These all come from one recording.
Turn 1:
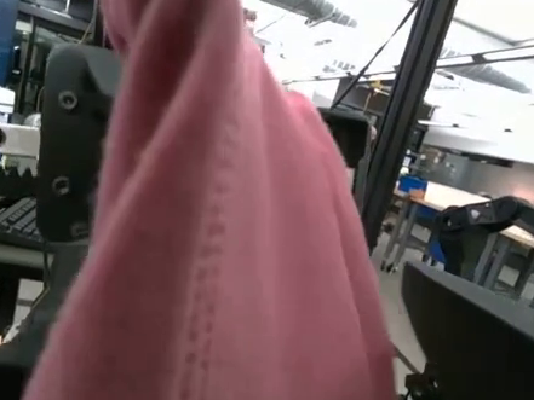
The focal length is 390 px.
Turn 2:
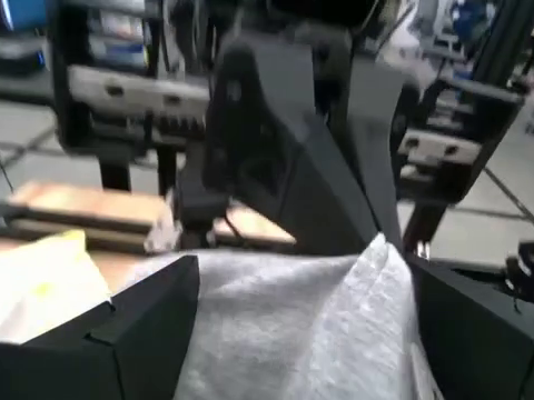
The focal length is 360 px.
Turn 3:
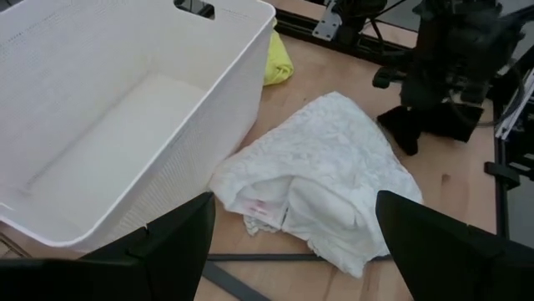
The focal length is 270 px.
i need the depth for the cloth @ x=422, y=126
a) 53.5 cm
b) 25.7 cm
a)
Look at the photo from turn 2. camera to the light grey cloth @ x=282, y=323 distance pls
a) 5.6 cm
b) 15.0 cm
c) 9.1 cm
c)
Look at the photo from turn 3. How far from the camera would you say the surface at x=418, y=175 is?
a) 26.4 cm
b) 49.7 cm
b)
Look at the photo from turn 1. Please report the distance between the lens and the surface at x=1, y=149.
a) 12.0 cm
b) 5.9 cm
a)
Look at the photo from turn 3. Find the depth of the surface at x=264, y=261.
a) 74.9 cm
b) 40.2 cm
b)
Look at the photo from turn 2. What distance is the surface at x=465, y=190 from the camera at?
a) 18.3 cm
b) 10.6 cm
a)
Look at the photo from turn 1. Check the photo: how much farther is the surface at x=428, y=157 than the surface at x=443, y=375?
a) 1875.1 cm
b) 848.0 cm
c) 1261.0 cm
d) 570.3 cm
d)
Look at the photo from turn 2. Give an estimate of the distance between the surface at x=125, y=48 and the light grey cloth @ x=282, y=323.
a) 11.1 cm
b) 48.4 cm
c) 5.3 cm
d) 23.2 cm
a)
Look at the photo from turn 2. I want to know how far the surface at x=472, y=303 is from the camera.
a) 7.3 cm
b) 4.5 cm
a)
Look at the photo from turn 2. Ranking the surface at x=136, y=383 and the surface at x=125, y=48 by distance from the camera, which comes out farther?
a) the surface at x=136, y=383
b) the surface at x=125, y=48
b)
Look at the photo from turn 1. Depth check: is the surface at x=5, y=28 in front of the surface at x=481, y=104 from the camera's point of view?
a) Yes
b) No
a)
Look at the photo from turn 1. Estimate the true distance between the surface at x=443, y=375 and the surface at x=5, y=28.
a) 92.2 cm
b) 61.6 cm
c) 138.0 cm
c)
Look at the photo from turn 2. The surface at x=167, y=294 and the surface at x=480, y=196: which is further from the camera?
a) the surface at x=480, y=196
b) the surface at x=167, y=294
a)
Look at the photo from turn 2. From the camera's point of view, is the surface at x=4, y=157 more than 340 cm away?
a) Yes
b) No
b)
